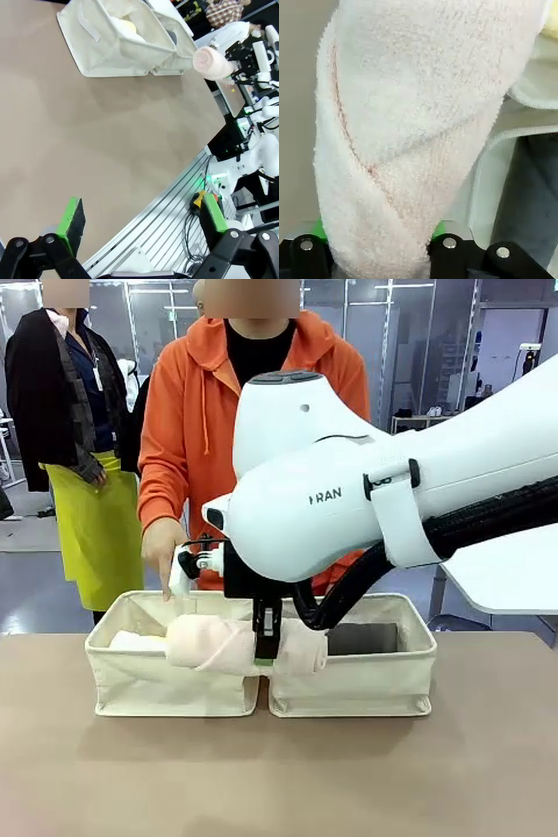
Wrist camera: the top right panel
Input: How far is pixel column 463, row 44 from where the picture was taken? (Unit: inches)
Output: 3.6 in.
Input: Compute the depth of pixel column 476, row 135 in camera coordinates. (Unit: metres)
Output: 0.105 m.
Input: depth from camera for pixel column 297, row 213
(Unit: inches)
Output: 14.6 in.
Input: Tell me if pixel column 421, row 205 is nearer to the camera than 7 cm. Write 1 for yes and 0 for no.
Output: 0
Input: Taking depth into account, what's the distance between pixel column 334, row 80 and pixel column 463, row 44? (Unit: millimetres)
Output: 42 mm.
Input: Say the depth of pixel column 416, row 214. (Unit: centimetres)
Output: 10.7 cm.
